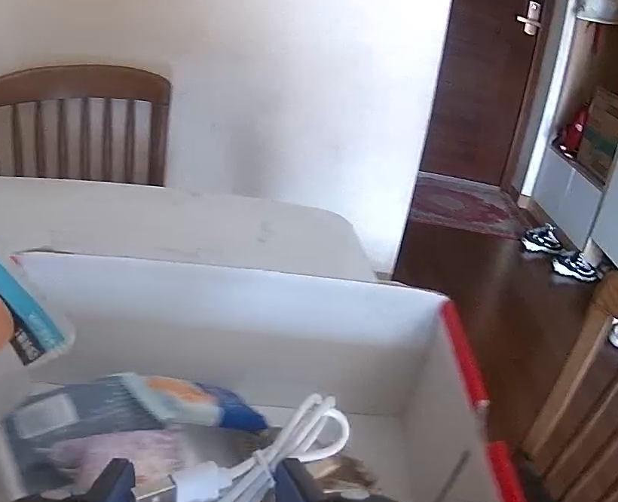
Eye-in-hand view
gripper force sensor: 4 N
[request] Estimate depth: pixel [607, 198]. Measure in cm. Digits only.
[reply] 225.5
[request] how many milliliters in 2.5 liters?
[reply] 2500 milliliters
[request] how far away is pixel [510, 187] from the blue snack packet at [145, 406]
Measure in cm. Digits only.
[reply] 306.6
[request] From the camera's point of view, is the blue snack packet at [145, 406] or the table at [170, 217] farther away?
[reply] table
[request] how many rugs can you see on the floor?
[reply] There is one rug on the floor.
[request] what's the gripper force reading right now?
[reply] The gripper force reads 4 N.
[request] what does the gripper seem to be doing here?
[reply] It looks like it's putting items into an open box or taking them out.
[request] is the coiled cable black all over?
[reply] No, the coiled cable is white.
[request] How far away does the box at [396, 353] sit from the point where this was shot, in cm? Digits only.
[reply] 36.7
